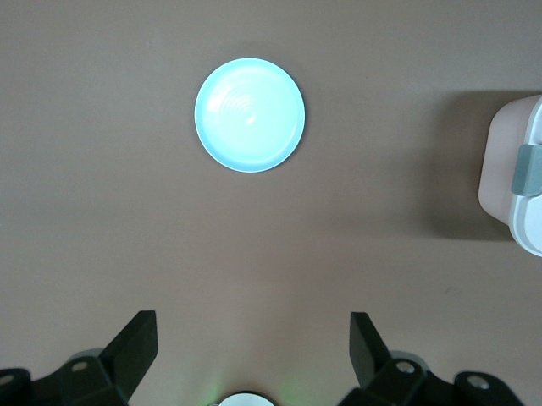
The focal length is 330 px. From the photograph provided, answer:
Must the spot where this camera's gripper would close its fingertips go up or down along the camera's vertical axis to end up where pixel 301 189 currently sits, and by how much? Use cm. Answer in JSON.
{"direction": "up", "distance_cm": 9.4}

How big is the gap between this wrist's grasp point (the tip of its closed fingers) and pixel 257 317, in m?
0.52

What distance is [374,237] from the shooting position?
602 millimetres

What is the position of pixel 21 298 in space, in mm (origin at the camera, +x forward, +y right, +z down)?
(671, -520, 189)

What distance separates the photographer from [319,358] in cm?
67.0

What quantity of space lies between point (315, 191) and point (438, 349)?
0.41 metres

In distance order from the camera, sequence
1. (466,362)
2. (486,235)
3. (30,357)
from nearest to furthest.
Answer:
(486,235) → (466,362) → (30,357)

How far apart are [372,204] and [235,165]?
0.25m

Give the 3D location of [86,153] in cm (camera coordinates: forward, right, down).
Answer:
(59.2, -33.9, -9.7)

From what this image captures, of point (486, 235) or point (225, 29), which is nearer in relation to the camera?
point (225, 29)

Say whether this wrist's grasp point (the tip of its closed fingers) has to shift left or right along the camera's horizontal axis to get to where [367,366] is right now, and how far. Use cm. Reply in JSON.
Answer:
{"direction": "right", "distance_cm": 4.5}

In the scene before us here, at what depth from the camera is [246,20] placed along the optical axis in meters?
0.53

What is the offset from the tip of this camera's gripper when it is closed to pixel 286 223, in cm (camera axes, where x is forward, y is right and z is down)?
(44.0, 3.4, -3.1)

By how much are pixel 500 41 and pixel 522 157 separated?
22.5 cm

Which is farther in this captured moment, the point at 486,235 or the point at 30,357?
the point at 30,357

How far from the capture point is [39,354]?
70.3 centimetres

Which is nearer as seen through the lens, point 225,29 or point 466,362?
point 225,29

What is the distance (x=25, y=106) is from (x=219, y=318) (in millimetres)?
528

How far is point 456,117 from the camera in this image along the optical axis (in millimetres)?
545

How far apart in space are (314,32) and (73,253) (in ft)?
1.98

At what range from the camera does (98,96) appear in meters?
0.57

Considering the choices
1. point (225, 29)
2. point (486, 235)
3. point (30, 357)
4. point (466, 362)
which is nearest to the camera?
point (225, 29)

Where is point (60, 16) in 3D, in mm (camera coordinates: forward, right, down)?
(539, -353, -315)

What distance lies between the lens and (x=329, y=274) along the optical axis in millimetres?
624

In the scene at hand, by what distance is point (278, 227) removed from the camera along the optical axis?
607 millimetres

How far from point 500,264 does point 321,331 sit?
1.180ft

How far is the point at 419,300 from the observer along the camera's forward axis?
2.061 feet
